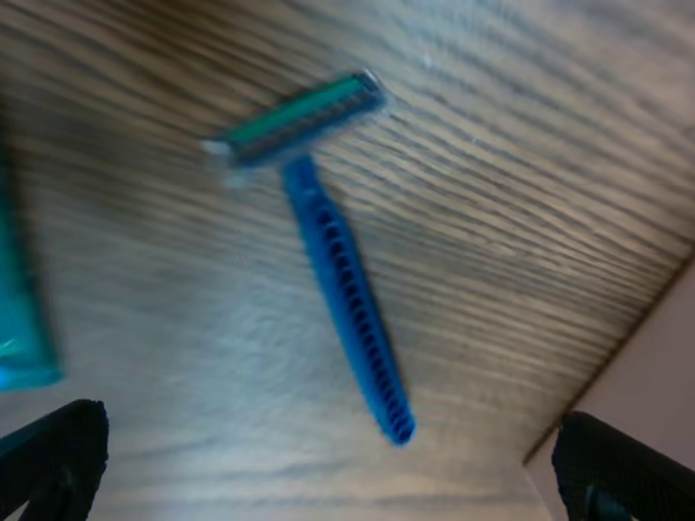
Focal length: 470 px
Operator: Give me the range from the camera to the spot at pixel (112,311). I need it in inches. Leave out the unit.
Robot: 5.1
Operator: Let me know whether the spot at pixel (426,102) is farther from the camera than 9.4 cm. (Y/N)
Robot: Y
